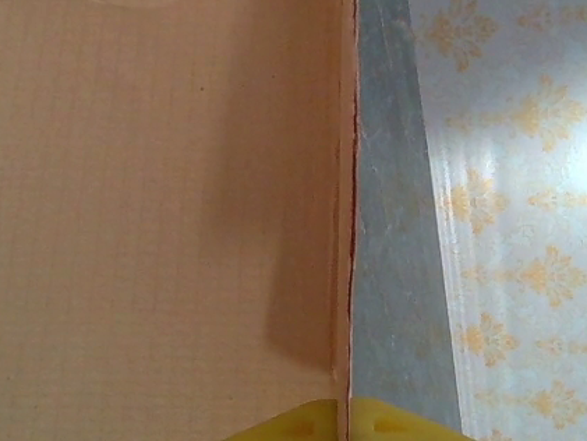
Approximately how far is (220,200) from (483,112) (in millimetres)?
356

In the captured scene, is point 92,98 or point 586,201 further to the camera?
point 586,201

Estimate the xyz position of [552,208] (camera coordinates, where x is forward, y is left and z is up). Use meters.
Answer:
(0.428, -0.212, 0.010)

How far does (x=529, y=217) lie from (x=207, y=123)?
385 millimetres

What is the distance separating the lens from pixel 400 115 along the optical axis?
0.40 meters

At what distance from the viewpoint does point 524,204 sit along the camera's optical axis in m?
0.44

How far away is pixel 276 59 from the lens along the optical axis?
0.12 metres

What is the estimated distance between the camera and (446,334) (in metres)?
0.51

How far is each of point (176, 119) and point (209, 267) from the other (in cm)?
3.4

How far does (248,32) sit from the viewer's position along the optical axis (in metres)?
0.12

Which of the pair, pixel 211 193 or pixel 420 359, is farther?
pixel 420 359

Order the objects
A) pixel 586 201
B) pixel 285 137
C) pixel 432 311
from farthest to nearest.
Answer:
pixel 432 311 → pixel 586 201 → pixel 285 137

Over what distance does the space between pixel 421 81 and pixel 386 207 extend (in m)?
0.12

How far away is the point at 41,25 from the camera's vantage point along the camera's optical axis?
0.418 feet

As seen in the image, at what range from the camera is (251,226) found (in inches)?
4.64

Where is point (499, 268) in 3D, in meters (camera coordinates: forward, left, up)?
(0.473, -0.185, -0.043)

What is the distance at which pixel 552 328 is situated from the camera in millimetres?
472

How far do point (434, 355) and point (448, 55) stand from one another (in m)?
0.26

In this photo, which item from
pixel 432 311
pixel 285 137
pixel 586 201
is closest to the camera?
pixel 285 137

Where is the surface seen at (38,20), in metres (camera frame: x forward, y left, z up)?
(0.127, 0.057, 0.045)

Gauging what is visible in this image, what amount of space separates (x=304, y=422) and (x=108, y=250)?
63mm

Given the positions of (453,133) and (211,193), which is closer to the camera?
(211,193)

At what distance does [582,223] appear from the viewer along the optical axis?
0.42 metres
